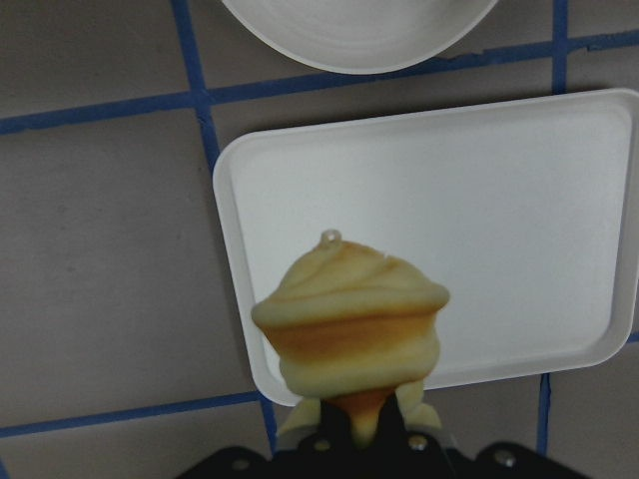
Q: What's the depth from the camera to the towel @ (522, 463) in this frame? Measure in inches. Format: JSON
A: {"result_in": null}
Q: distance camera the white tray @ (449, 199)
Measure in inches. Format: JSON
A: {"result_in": 13.3}
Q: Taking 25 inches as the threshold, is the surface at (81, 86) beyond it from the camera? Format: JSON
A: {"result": false}
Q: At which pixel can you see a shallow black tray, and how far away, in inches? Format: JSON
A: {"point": null, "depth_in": null}
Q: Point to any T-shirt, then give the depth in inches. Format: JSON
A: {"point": null, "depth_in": null}
